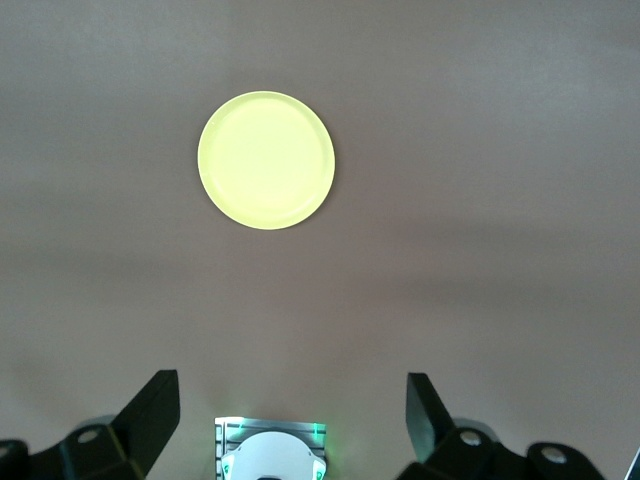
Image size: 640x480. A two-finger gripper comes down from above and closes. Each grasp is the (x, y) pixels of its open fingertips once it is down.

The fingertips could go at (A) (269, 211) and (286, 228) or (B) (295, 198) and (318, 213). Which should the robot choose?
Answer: B

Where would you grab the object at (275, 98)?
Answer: [[276, 202], [285, 235]]

